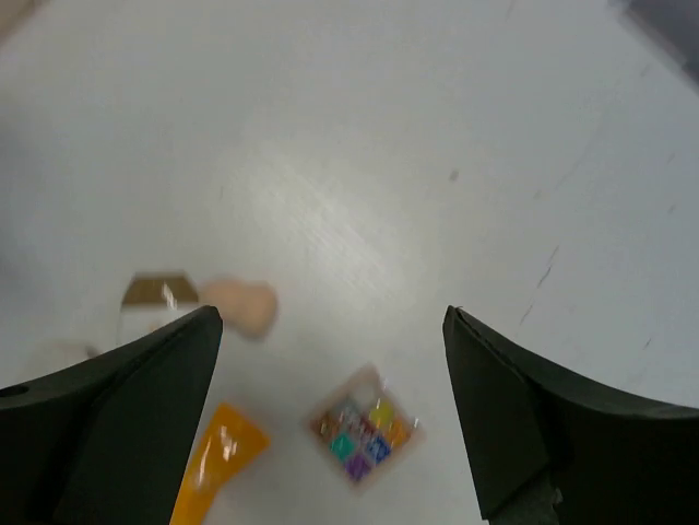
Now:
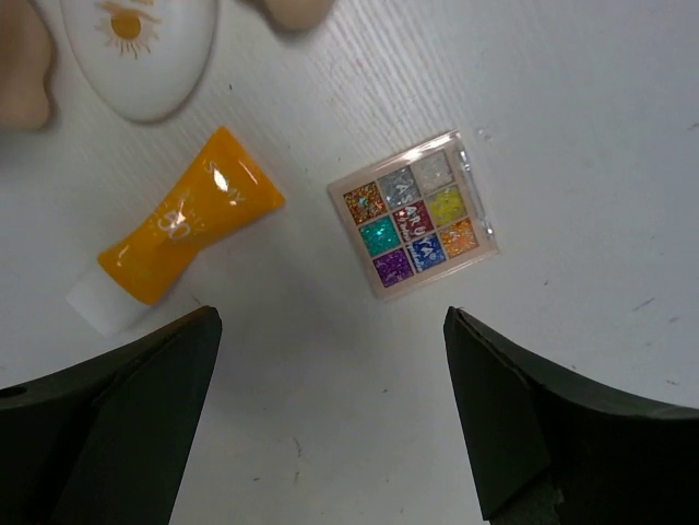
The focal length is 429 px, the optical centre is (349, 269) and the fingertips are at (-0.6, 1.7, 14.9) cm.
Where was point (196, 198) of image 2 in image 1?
[210, 457]
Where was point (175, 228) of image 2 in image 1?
[198, 483]
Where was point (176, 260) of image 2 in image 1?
[201, 507]
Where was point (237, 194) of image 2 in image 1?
[236, 446]
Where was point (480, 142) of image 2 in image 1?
[388, 364]
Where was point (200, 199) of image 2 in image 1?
[213, 457]
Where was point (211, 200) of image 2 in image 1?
[220, 456]
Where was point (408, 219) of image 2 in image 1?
[356, 430]
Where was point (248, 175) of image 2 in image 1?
[242, 431]
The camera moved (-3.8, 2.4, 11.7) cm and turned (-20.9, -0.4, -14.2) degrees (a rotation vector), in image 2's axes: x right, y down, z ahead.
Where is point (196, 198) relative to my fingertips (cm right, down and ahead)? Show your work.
In image 1: (210, 457)
Lens distortion: small
Without the rotation = (210, 457) rotated by (20.9, 0.4, 14.2) degrees = (203, 255)
Parallax in y = 255 - 198 = 57 px
Pixels from centre = 255 - 269 = -14 px
Depth = (focal length · move down - pixels from centre · move ahead) / parallax = (429 · 2.4 - (-14) · 11.7) / 57 = (1029.6 - (-163.8)) / 57 = 1193.4 / 57 = 20.9 cm
Right of the camera = (x - centre x) · depth / focal length = (196 - 349) · 20.9 / 429 = -7.5 cm
Down from the camera = (y - centre y) · depth / focal length = (198 - 269) · 20.9 / 429 = -3.5 cm
From the fingertips = (right, down, depth) - fingertips = (-7.5, -3.5, 20.9) - (-0.6, 1.7, 14.9) = (-6.9, -5.2, 6.0) cm
Between the fingers? no
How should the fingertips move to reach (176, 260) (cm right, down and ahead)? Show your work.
In image 1: (201, 507)
Lens distortion: small
Without the rotation = (201, 507) rotated by (20.9, 0.4, 14.2) degrees = (189, 294)
Parallax in y = 294 - 260 = 34 px
Pixels from centre = 294 - 269 = 25 px
Depth = (focal length · move down - pixels from centre · move ahead) / parallax = (429 · 2.4 - 25 · 11.7) / 34 = (1029.6 - 292.5) / 34 = 737.1 / 34 = 21.7 cm
Right of the camera = (x - centre x) · depth / focal length = (176 - 349) · 21.7 / 429 = -8.8 cm
Down from the camera = (y - centre y) · depth / focal length = (260 - 269) · 21.7 / 429 = -0.5 cm
From the fingertips = (right, down, depth) - fingertips = (-8.8, -0.5, 21.7) - (-0.6, 1.7, 14.9) = (-8.2, -2.2, 6.8) cm
Between the fingers? no
